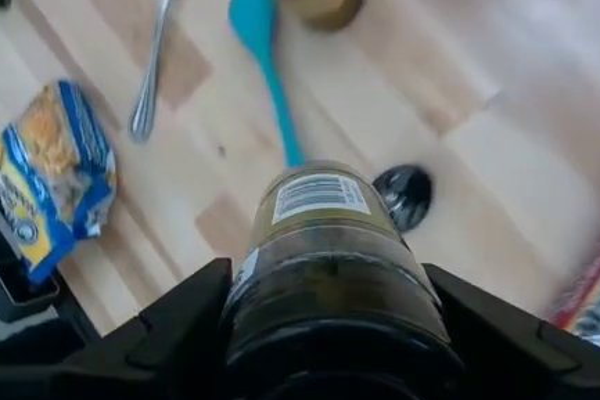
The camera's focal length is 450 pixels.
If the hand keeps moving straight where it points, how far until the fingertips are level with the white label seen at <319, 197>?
That'd be 0.6cm.

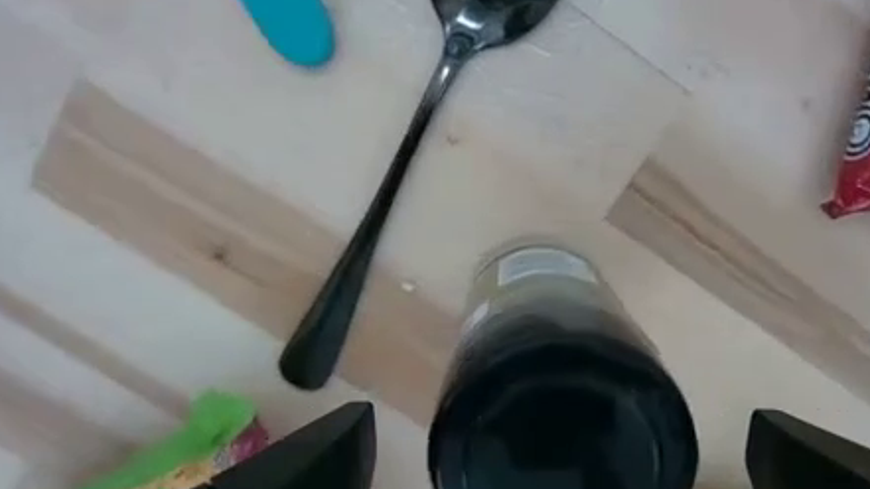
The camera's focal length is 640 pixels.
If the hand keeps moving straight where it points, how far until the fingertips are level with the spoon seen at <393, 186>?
That'd be 10.0cm.

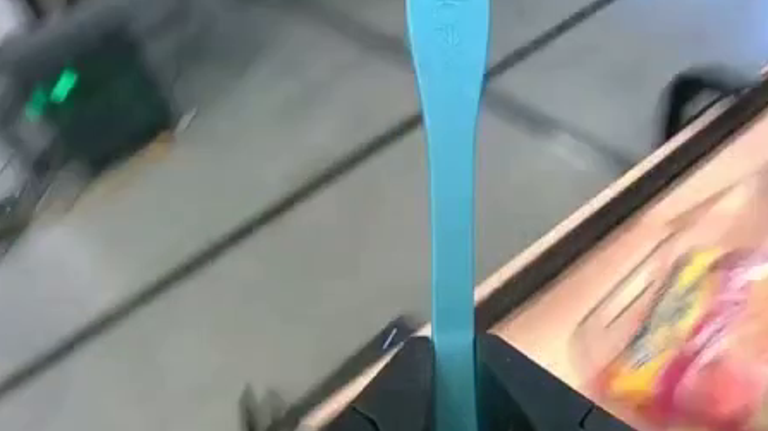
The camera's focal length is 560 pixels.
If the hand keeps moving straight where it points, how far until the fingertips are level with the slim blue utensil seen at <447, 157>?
That'd be 1.6cm.

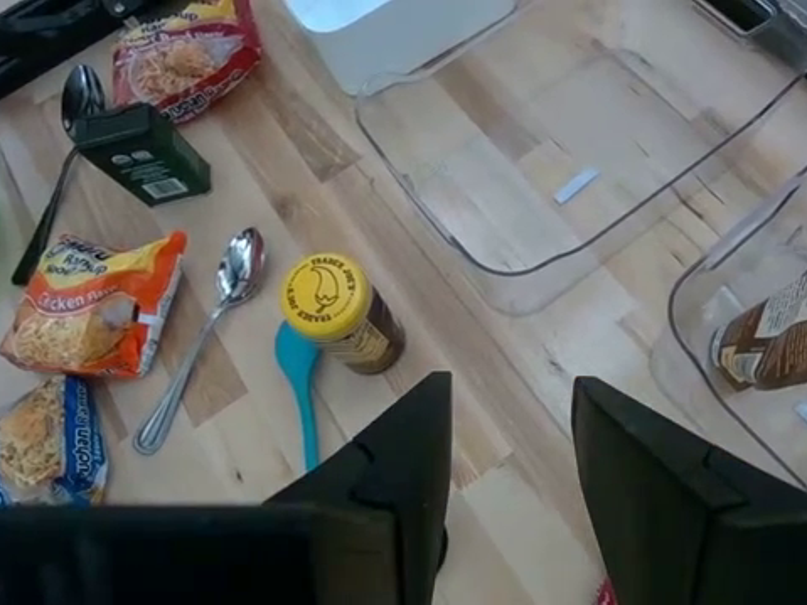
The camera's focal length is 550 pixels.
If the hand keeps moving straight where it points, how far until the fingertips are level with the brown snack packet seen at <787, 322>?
That'd be 17.4cm.

